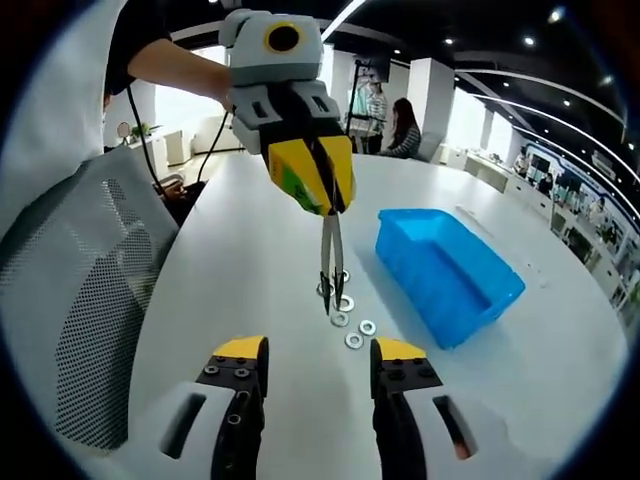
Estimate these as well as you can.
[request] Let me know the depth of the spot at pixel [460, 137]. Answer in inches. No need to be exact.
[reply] Approx. 142 inches.
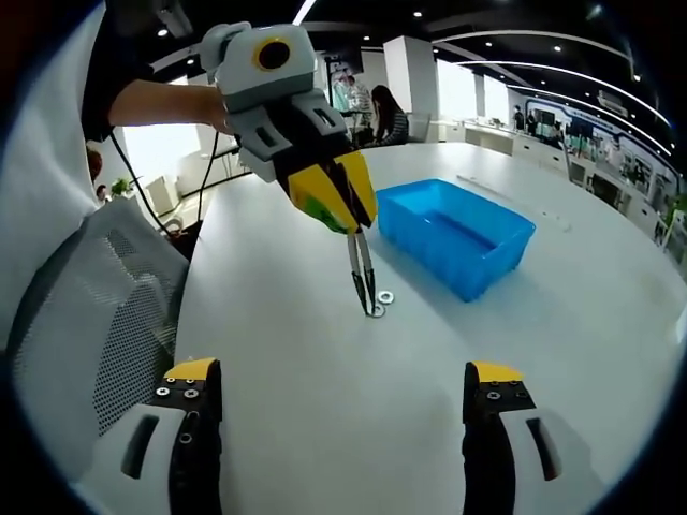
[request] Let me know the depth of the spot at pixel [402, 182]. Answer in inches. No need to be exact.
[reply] Approx. 17 inches.
